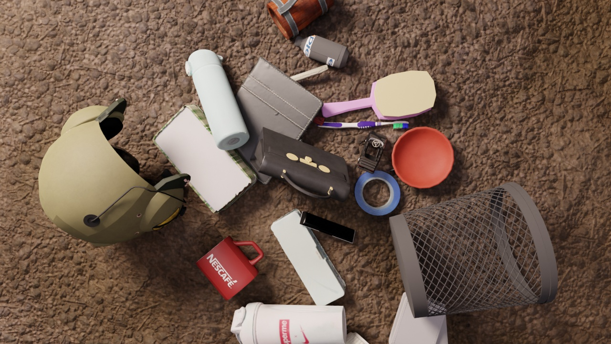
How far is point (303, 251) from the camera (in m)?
0.86
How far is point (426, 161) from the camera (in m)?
0.86
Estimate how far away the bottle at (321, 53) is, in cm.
87.8
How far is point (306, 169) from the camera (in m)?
0.75
